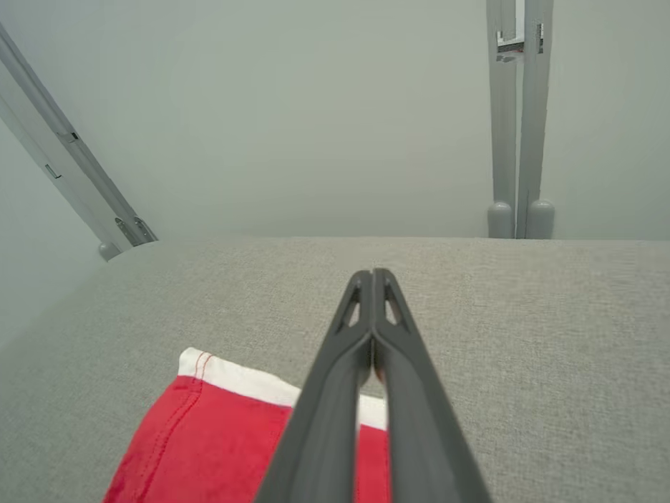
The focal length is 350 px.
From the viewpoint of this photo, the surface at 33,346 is 44.1 cm away.
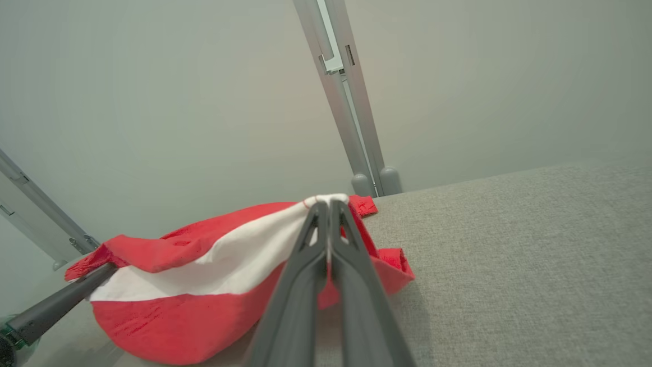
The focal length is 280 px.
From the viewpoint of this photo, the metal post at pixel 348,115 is 56.2 cm away.
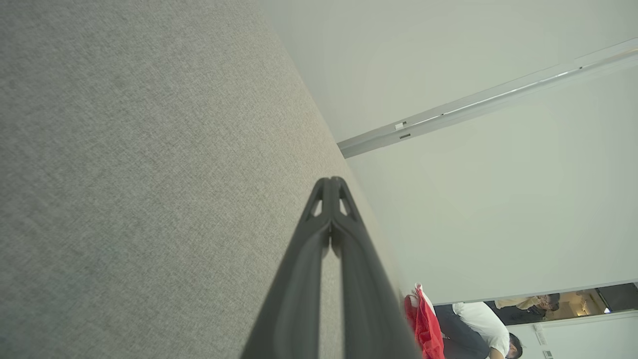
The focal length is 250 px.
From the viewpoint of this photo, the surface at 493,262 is 102.1 cm away.
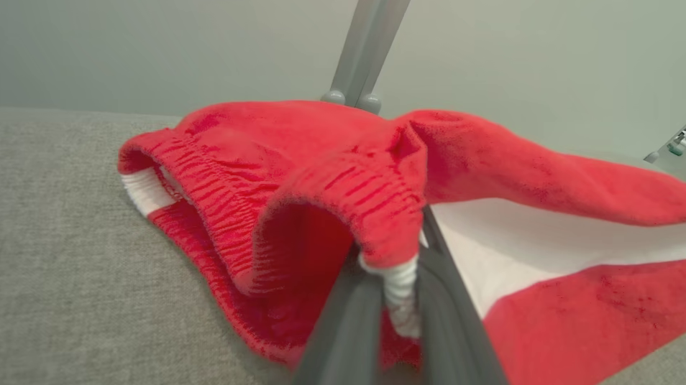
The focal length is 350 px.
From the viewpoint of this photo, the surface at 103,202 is 16.0 cm away.
